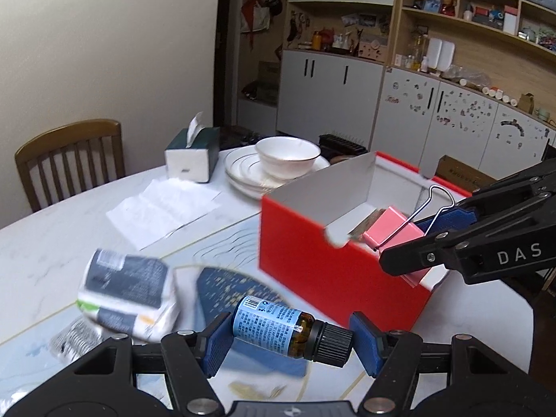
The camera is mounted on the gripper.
Question: Pick the larger one by real-world size: the small amber bottle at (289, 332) or the small white plastic packet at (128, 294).
Answer: small white plastic packet

Question: Should the small white plastic packet be moved right or left so that it lands in the horizontal middle of the photo?
Answer: right

Question: Would a person carrying the small white plastic packet over to the small amber bottle have to move it toward the right or the left side of the photo?
Answer: right

Question: What depth direction, closer to the camera or farther from it, takes the small white plastic packet to the small amber bottle?
Answer: closer

